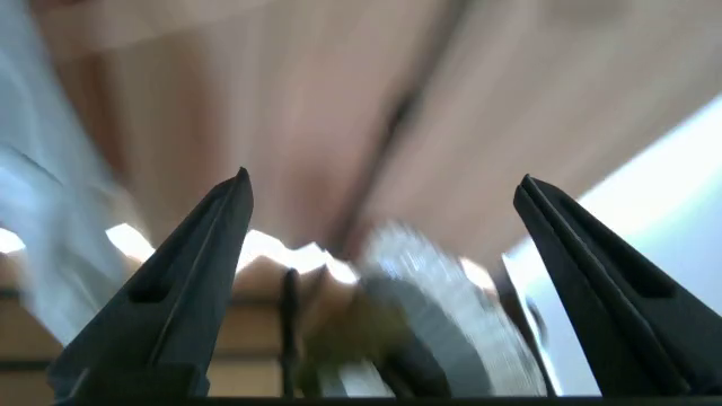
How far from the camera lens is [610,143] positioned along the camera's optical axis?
86.3 centimetres

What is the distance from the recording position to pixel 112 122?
26.64 inches

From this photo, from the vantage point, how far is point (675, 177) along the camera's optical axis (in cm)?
87.6

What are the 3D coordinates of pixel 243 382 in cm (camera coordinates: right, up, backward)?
(-28.5, -44.9, -91.7)

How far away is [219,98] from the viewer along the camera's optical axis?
67.2 cm

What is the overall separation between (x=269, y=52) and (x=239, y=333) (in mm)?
720

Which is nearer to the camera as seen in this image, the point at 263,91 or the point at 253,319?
the point at 263,91

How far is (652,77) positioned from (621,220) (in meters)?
0.407

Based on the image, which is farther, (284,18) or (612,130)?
(612,130)

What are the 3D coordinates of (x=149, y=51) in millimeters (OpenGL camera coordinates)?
(-324, 238, -571)

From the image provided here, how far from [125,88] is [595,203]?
1146mm

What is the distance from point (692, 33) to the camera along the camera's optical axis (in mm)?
660

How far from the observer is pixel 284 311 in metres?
1.041

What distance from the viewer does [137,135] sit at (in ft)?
2.333

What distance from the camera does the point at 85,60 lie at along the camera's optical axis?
57.2cm

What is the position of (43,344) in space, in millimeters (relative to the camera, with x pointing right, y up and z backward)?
(-691, -311, -805)

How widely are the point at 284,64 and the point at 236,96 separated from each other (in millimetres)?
113

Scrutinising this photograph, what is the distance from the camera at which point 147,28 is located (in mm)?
540

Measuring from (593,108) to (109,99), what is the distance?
96.0 centimetres

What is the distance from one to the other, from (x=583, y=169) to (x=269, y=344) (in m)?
0.942
